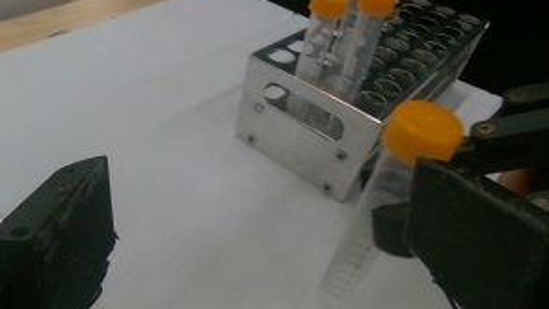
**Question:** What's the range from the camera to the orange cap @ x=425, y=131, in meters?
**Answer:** Estimated at 0.120 meters.

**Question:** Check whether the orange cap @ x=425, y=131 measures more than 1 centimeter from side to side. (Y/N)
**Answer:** Y

